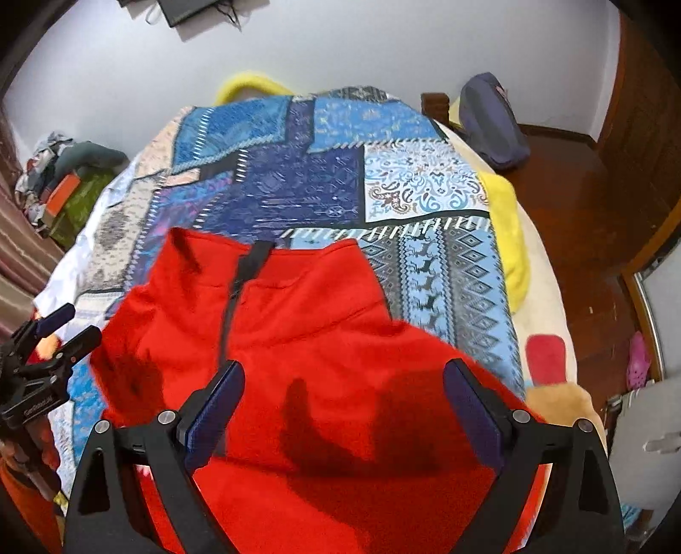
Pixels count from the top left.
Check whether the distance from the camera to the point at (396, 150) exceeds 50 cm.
No.

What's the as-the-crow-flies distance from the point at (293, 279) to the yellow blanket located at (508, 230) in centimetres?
21.4 cm.

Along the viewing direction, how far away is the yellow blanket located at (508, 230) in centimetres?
22.3 cm.

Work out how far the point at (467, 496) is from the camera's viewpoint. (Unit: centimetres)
11.0 cm.

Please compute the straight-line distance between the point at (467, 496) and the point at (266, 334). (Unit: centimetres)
17.6 cm.

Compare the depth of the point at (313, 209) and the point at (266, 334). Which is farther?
The point at (313, 209).

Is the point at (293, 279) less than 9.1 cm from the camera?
No.

